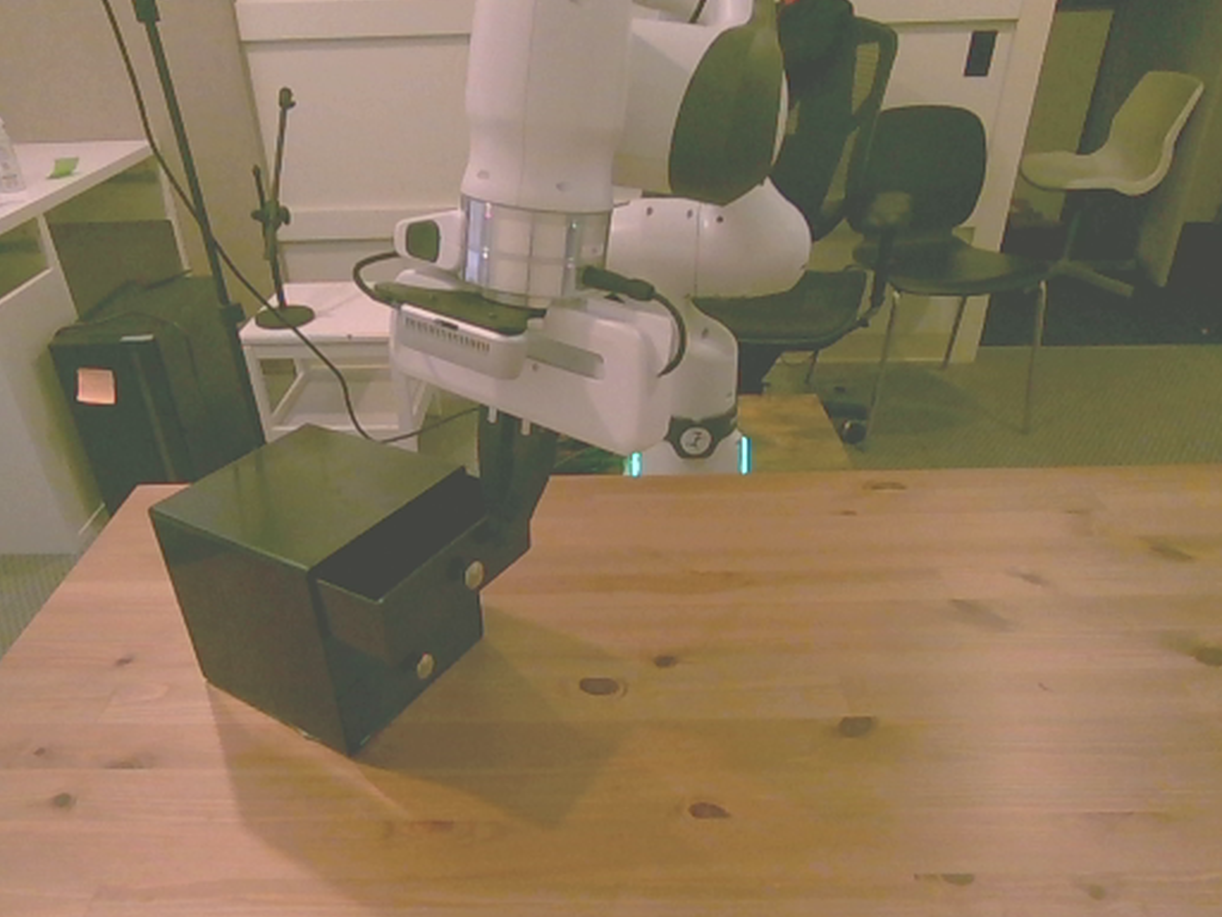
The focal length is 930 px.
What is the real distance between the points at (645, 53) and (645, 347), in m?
0.18
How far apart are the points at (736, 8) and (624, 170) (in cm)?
13.0
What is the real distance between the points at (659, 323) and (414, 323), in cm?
17.5
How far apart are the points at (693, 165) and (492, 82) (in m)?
0.13
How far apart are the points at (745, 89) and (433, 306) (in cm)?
22.1
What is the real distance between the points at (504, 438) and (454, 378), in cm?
4.9
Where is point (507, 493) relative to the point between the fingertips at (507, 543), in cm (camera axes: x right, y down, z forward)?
0.2, -3.2, -2.9
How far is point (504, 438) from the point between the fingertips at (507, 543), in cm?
7.9
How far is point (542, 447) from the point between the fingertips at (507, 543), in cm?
8.0
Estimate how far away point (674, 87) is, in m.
0.53
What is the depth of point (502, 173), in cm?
49.3
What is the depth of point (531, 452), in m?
0.58
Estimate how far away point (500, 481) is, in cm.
60.4
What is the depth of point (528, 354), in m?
0.55
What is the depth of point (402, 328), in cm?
60.3
